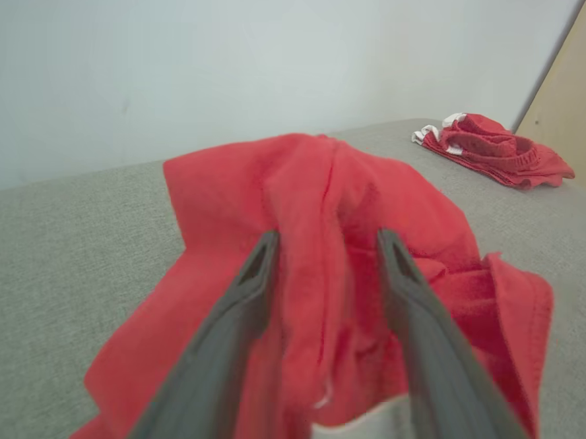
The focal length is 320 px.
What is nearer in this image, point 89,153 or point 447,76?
point 89,153

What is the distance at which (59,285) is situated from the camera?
16.6 centimetres

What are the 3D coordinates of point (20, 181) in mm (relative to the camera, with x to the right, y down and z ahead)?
(-311, -43, 384)

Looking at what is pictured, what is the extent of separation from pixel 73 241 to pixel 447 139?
386 mm

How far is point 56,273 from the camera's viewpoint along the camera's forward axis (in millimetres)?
172

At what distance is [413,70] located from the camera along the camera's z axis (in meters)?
0.66

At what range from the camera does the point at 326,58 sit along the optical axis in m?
0.53

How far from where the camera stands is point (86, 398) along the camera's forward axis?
12.7cm

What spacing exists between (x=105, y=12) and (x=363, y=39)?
0.39 meters

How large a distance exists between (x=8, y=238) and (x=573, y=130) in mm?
1353

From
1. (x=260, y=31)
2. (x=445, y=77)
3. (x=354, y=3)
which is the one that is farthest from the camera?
(x=445, y=77)

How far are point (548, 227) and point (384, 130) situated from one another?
0.24 meters

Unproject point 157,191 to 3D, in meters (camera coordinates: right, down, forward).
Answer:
(-0.100, -0.021, 0.246)

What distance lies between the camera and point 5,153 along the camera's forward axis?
0.36 m

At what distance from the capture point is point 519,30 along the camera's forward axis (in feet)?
2.62

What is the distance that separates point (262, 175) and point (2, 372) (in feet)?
0.43

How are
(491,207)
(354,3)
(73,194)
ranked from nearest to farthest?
(73,194)
(491,207)
(354,3)

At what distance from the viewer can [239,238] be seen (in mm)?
137

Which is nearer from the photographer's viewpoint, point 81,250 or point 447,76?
point 81,250

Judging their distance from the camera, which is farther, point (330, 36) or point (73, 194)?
point (330, 36)

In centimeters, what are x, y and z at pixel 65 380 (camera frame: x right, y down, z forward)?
(-9.2, 6.5, 13.1)

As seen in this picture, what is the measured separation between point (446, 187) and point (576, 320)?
6.44 inches

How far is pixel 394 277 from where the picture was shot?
3.41 inches
